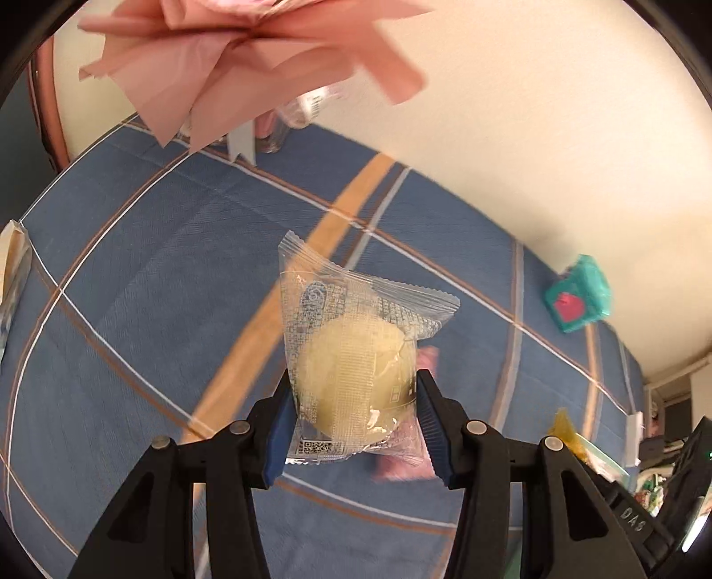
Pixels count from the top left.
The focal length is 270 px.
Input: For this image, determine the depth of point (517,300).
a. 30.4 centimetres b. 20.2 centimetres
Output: a
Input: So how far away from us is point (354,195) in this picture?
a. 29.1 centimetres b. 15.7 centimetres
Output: a
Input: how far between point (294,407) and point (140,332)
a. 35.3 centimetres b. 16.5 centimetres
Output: b
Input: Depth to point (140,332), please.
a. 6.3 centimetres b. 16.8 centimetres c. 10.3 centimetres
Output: b
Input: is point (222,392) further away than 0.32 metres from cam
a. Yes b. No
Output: b
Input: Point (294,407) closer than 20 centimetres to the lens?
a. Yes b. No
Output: a
